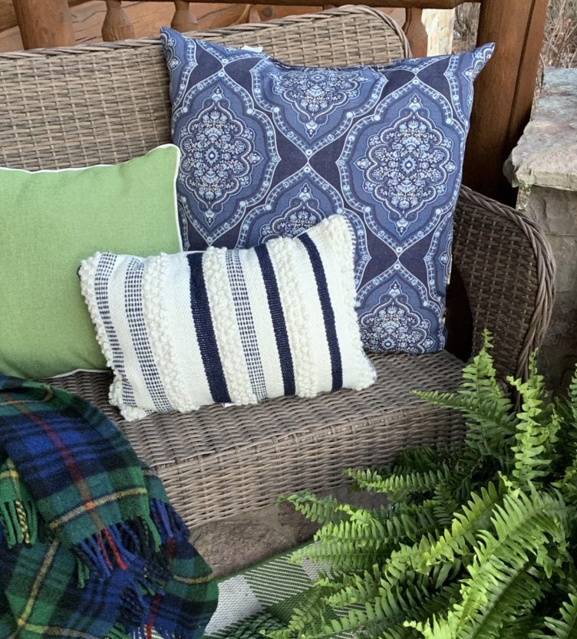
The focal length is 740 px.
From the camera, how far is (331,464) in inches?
51.5

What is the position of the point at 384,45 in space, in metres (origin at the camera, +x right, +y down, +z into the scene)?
(0.20, -0.58, 1.60)

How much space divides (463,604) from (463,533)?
0.35ft

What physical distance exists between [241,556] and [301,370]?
0.55 meters

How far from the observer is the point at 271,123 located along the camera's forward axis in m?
1.38

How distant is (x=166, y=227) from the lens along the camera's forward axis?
55.3 inches

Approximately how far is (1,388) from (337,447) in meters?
0.59

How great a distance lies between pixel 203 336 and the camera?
1.22 metres

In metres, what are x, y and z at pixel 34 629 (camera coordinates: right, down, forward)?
(-0.39, 0.48, 1.13)

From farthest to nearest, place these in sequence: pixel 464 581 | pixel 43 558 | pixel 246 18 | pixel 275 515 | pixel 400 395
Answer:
pixel 246 18
pixel 275 515
pixel 400 395
pixel 43 558
pixel 464 581

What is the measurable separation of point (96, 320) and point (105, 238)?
170 millimetres

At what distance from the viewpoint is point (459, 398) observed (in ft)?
3.91

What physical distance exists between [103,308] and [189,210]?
303 millimetres

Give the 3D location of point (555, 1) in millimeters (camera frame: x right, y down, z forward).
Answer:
(1193, -1416, 3348)

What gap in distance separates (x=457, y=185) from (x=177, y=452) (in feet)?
2.34

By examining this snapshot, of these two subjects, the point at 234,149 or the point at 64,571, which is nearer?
the point at 64,571

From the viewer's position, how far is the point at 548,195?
1.63 m

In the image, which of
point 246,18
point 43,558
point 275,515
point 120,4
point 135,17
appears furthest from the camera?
point 246,18

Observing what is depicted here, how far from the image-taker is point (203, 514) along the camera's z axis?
126 centimetres

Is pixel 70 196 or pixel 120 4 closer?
pixel 70 196

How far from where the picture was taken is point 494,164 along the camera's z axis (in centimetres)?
179

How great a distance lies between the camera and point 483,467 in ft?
3.95

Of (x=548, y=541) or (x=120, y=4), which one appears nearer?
(x=548, y=541)
